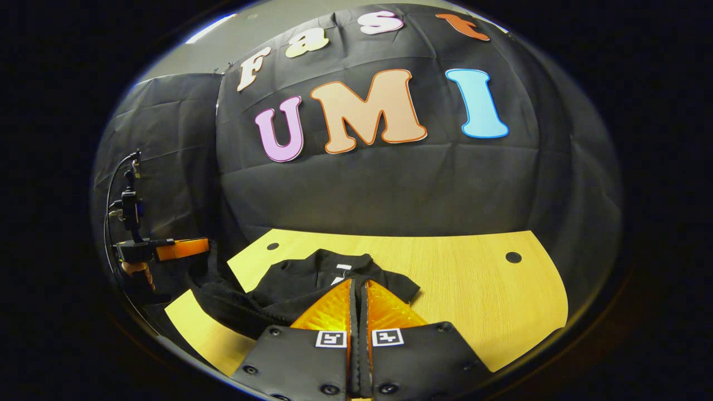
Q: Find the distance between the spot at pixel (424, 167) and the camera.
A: ~53.9 centimeters.
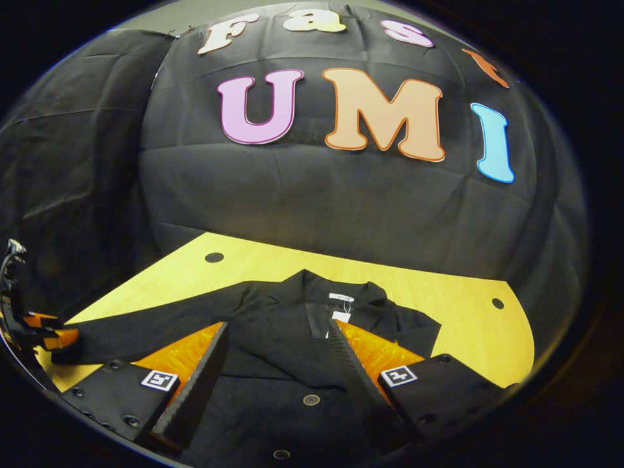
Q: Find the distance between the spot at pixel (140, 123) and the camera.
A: ~63.4 centimeters.
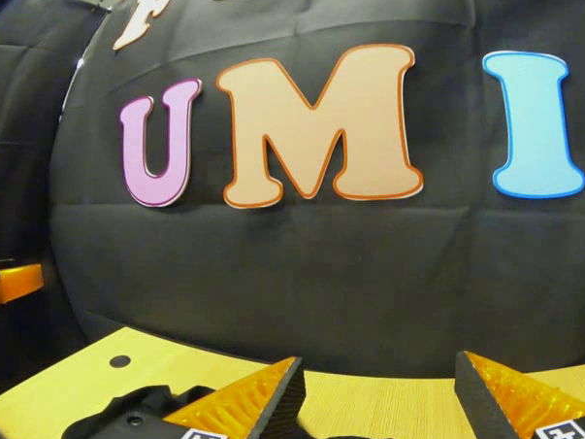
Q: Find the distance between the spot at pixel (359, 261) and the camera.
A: ~51.7 centimeters.
